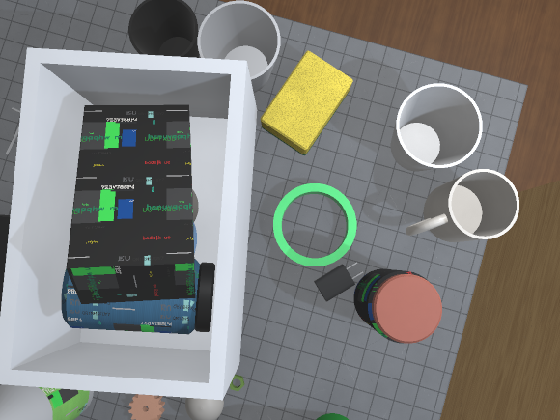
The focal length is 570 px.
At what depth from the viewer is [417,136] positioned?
675mm

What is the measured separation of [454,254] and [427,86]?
0.205 m

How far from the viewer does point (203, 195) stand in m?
0.673

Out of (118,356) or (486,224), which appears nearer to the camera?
(118,356)

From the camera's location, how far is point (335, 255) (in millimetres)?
644

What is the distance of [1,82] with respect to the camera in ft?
2.269

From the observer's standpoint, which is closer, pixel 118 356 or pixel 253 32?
pixel 118 356

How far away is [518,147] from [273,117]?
43.76 inches

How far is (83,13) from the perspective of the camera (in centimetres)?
69.8

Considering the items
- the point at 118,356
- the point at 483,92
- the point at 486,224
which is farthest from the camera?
the point at 483,92

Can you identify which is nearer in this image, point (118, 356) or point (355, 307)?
point (118, 356)

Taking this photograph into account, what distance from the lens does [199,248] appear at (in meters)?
0.668

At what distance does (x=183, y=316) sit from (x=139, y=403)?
18.8cm

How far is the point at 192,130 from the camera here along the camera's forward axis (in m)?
0.680

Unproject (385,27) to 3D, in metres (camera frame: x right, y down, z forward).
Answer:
(0.291, -0.502, 1.575)

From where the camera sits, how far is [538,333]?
3.269 ft

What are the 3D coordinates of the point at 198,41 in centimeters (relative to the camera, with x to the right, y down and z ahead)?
(-8.6, -17.7, 60.0)

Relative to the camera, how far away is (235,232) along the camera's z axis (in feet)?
1.658

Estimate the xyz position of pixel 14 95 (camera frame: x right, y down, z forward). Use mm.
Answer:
(-321, -139, 690)

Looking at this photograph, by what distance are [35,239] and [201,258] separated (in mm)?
195

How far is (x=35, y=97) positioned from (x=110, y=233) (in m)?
0.154

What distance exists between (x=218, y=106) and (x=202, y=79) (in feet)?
0.307

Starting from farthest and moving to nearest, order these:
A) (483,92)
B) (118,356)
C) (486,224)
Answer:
1. (483,92)
2. (486,224)
3. (118,356)
